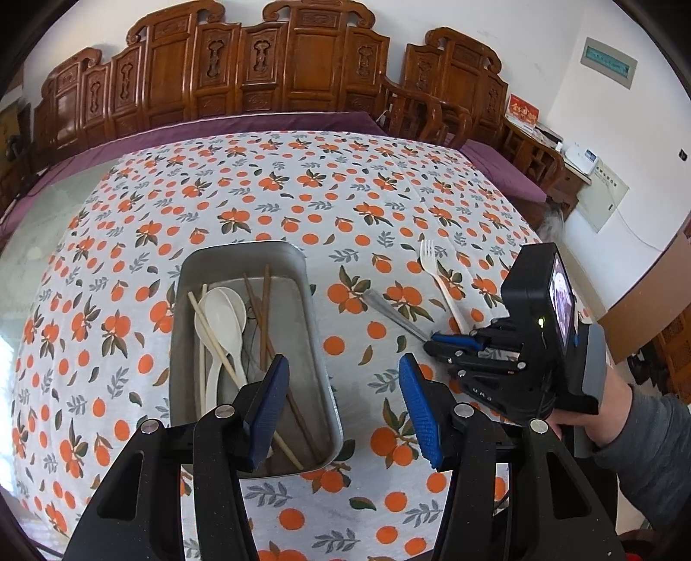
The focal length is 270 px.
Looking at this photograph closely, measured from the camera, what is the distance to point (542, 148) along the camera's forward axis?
947mm

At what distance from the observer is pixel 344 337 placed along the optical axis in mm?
268

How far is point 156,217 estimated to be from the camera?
12.96 inches

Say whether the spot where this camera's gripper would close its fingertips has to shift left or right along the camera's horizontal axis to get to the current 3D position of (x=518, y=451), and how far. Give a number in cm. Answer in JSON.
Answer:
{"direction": "right", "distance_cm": 5.6}

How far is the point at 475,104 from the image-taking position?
1.108m

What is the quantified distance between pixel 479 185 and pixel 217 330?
2.123 feet

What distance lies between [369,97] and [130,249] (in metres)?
1.244

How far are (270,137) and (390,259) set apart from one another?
17.66 inches

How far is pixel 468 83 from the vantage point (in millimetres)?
1016

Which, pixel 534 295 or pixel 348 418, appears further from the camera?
pixel 348 418

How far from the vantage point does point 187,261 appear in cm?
22.5

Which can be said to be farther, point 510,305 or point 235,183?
point 235,183

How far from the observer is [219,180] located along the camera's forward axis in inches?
15.87

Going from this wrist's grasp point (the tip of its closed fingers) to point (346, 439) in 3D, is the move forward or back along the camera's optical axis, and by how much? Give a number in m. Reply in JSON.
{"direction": "forward", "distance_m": 0.077}

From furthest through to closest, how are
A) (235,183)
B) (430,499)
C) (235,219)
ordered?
(235,183) → (235,219) → (430,499)

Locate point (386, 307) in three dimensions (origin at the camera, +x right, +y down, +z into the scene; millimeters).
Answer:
(47, 16, 299)

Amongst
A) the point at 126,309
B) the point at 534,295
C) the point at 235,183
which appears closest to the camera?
the point at 534,295

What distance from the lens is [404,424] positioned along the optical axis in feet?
0.729

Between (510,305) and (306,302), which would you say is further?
(306,302)

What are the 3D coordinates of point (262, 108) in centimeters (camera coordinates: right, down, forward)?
(-38.2, -85.6, 97.1)

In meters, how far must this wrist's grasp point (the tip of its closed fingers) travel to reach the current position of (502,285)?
0.103

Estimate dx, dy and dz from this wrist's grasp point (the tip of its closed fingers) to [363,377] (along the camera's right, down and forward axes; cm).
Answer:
(1.8, 4.6, 11.5)

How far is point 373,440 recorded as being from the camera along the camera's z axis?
0.210 metres

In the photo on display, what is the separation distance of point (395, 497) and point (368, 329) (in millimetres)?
173

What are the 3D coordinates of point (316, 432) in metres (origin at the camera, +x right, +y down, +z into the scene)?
(-0.025, 0.120, 0.208)

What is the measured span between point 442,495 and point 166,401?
27.2cm

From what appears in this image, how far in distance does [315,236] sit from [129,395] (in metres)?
0.299
